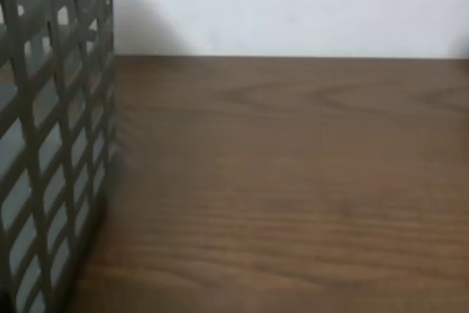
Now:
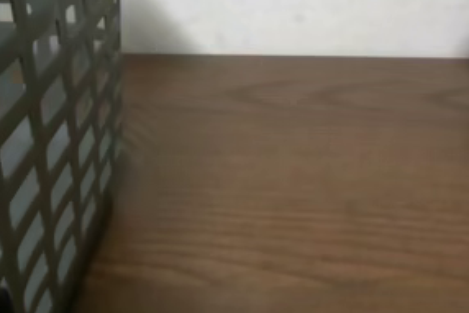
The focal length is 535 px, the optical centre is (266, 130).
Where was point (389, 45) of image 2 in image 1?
[383, 45]
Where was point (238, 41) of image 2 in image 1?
[232, 43]
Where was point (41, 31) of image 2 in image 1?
[33, 33]
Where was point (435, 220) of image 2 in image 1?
[429, 220]
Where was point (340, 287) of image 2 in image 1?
[334, 288]
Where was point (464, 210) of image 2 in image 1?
[458, 210]
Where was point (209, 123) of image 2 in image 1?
[203, 125]
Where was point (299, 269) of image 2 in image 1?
[293, 270]
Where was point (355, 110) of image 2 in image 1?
[348, 111]
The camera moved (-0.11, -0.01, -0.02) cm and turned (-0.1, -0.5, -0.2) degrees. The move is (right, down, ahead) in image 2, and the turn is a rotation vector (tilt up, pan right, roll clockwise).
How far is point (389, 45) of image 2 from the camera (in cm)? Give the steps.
In image 1: (383, 45)
Lens distortion: small
Without the rotation = (383, 45) rotated by (0.1, 0.5, 0.2) degrees = (388, 44)
Disparity in x = 388 - 389 = -1 px, too small to triangulate
Estimated depth ≈ 61.1 cm
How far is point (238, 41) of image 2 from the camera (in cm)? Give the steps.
In image 1: (232, 43)
Lens distortion: small
Without the rotation = (232, 43) rotated by (0.1, 0.5, 0.2) degrees = (237, 42)
Disparity in x = 237 - 238 = -1 px, too small to triangulate
Estimated depth ≈ 61.0 cm
